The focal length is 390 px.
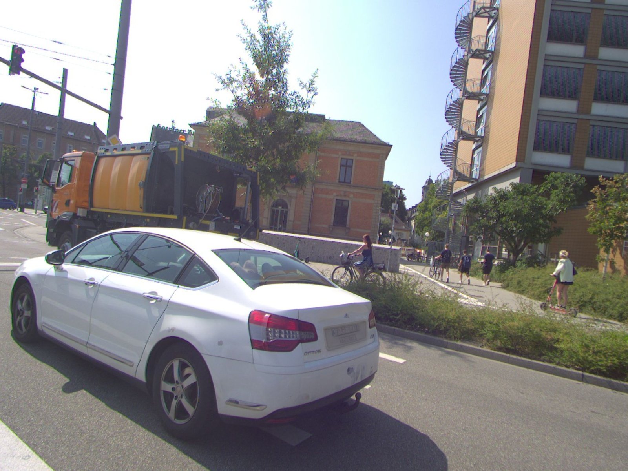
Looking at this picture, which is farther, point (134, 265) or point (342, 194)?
point (342, 194)

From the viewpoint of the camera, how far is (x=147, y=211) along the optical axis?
793cm

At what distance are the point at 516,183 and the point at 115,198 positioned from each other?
73.5ft

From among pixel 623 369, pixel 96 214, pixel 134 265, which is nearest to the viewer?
pixel 134 265

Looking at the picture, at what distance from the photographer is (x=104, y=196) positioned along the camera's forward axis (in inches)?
354

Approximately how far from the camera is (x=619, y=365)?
18.6 ft

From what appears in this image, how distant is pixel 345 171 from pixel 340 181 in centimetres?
515

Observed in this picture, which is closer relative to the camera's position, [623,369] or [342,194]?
[623,369]

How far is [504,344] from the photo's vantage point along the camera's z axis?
6.61m

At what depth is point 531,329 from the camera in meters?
6.51

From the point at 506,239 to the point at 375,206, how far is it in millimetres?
15658

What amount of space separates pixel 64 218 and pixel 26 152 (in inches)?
3524

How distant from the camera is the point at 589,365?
19.2ft

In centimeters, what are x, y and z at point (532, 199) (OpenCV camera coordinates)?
(1272, -202, 2236)

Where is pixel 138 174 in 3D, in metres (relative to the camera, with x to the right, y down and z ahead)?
(-3.64, -1.22, 8.17)

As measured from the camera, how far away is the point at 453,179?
35.2m

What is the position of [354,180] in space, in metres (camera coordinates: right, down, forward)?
(4.07, -5.35, 39.16)

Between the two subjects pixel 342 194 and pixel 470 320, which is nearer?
pixel 470 320

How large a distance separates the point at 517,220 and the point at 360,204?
18165mm

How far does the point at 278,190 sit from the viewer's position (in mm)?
11522

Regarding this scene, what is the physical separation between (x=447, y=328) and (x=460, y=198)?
35751 mm

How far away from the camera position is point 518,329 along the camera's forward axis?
6.54 meters

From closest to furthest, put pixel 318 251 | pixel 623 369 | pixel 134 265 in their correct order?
pixel 134 265 → pixel 623 369 → pixel 318 251
